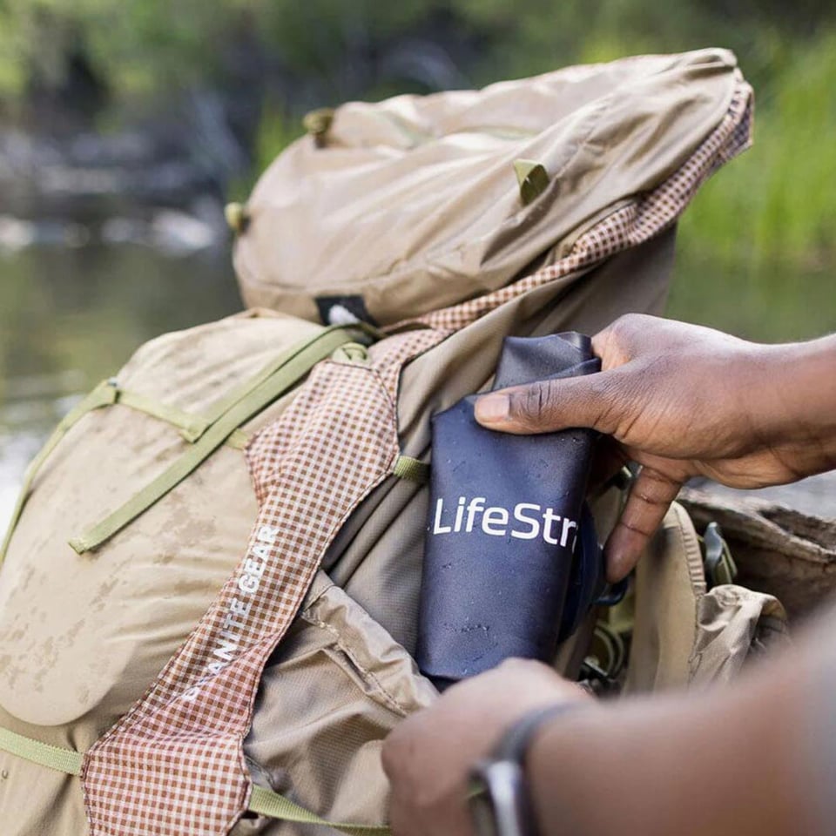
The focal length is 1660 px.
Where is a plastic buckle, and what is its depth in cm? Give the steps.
Pixel: (718, 557)
Opposite edges: (711, 522), (723, 583)
Size in the image = sqrt((723 - 711)**2 + (583 - 522)**2) = 62 px
True size ~ 3.5 cm
Depth = focal length * true size / size in the image = 1660 * 3.5 / 62 = 93.7 cm
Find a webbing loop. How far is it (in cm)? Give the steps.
Pixel: (224, 428)
Opposite edges: (77, 553), (354, 326)
Size in the image = sqrt((354 - 77)**2 + (553 - 326)**2) = 358 px
True size ~ 19.6 cm
Depth = focal length * true size / size in the image = 1660 * 19.6 / 358 = 90.9 cm
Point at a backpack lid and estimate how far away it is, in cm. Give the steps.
Pixel: (468, 185)
Opposite edges: (238, 269), (739, 81)
Size in the image = sqrt((739 - 238)**2 + (269 - 81)**2) = 535 px
True size ~ 32.3 cm
Depth = focal length * true size / size in the image = 1660 * 32.3 / 535 = 100.2 cm
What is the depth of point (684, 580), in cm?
90.5
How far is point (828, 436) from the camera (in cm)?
80.2
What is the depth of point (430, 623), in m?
0.817
